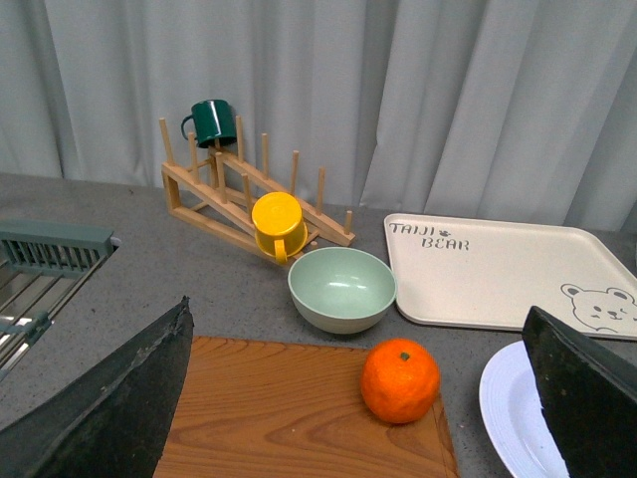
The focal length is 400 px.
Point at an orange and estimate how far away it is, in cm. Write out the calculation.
Pixel: (401, 373)
Endpoints: (400, 339), (400, 422)
Size in the image = 422 − 339 = 83 px
Real size ≈ 7.6 cm
Distance = focal length × real size ÷ size in the image = 400 × 7.6 ÷ 83 = 36.6 cm
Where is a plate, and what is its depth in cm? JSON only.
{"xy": [519, 432], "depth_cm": 38.2}
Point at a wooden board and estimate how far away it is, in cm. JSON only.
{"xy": [266, 408], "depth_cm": 39.3}
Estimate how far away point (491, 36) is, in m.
0.58
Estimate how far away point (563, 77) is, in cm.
61.8
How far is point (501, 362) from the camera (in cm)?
43.6
